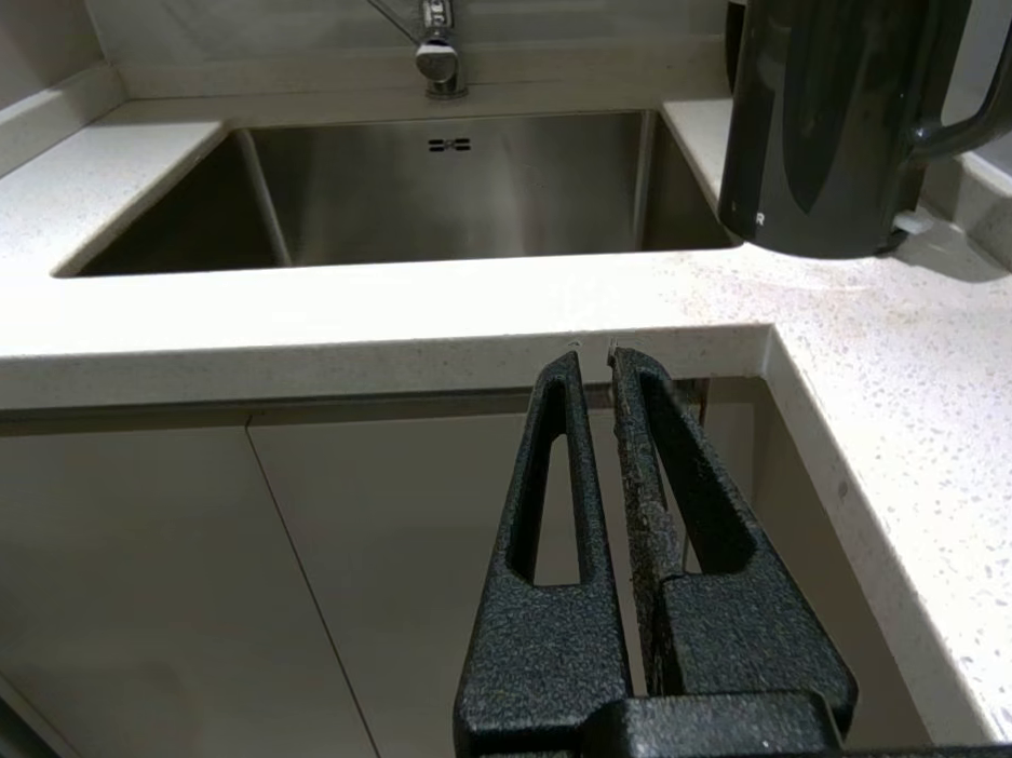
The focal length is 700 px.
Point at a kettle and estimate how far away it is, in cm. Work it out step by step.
Position in the image: (828, 131)
Edge pixels: (729, 130), (1011, 130)
Span in the image = 1011 − 729 = 282 px
Physical span ≈ 16.7 cm
Depth = focal length × physical span / span in the image = 700 × 16.7 / 282 = 41.5 cm
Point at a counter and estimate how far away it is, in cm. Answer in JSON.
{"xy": [993, 432], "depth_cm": 32.9}
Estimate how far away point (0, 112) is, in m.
0.66
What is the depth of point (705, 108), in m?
0.74
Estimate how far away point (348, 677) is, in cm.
65.5
